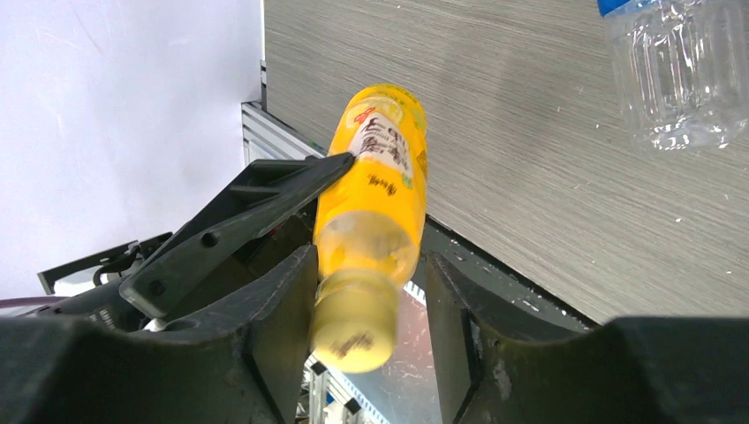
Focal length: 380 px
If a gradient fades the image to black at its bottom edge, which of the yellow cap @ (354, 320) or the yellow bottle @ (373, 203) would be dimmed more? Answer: the yellow cap
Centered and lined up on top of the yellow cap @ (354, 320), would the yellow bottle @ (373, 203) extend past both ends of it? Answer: yes
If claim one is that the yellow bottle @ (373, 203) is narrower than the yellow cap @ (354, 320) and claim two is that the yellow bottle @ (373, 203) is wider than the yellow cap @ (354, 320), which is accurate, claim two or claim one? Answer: claim two
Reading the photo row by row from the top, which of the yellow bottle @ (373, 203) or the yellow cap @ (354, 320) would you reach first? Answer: the yellow bottle
